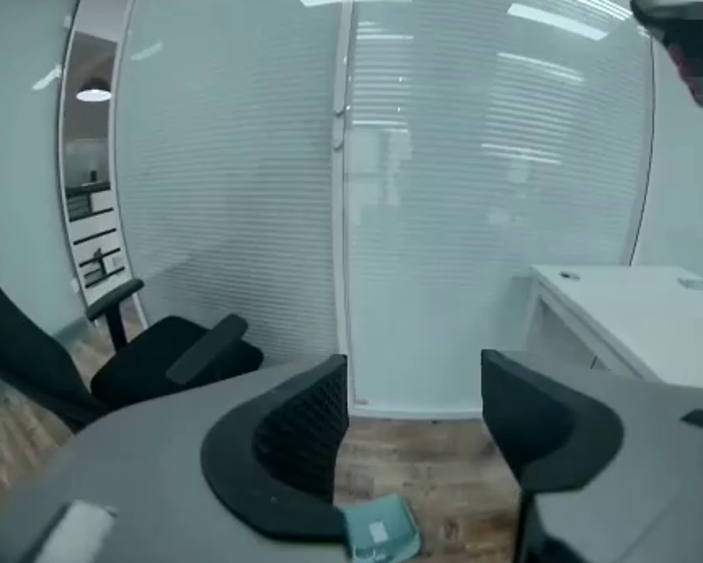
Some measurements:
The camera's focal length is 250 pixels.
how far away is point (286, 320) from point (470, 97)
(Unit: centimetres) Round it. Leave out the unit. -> 97
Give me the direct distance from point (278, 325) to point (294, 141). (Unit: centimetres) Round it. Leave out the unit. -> 66
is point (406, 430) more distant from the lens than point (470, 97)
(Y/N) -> Y
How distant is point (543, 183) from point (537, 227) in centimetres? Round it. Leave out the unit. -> 14
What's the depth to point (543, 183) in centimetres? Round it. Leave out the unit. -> 55
